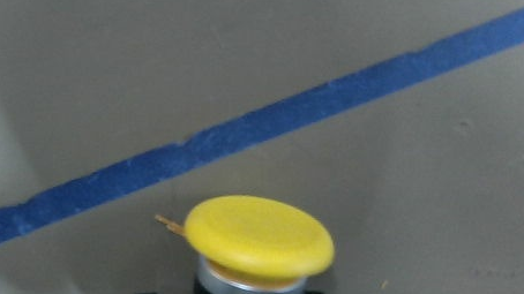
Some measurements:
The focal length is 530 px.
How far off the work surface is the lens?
The camera is at 162 mm.
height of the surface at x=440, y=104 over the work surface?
Its height is 0 mm.
